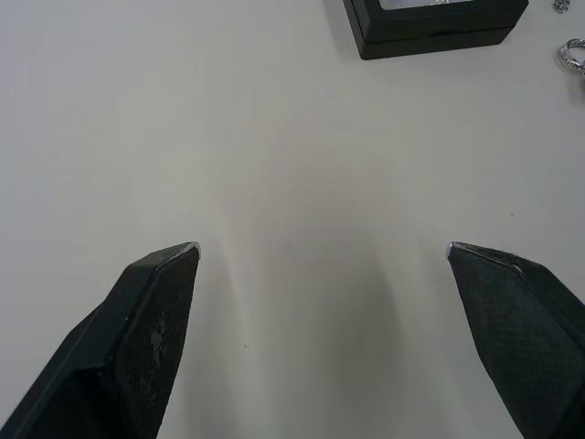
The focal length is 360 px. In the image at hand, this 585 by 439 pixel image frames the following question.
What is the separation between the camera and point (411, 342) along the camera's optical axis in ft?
0.395

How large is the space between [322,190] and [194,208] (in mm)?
51

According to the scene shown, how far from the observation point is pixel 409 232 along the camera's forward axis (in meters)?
0.136

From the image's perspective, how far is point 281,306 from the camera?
0.421 feet

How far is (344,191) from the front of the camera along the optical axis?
0.142 m

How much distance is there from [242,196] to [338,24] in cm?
10.1

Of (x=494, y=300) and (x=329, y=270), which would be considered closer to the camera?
(x=494, y=300)

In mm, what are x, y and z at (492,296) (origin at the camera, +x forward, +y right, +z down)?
(79, 44, 18)

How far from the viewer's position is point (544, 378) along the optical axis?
0.206 ft

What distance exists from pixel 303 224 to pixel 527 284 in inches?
3.22

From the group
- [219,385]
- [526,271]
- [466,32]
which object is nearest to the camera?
[526,271]

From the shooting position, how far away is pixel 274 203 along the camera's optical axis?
141mm

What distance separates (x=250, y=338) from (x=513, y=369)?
3.16 inches

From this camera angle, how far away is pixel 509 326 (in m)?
0.072

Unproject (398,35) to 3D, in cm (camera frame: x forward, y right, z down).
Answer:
(15.3, 4.5, -7.7)

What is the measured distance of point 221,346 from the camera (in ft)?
0.406

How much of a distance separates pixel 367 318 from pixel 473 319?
0.043m

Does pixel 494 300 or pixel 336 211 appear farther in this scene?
pixel 336 211

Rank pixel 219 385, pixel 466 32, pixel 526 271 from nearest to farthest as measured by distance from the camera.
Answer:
pixel 526 271 → pixel 219 385 → pixel 466 32

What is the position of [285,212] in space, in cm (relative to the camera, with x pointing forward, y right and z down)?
(14.0, -0.3, -0.2)

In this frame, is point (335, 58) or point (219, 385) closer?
point (219, 385)

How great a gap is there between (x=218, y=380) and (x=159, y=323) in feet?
0.196

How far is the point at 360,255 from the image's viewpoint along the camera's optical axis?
133 millimetres
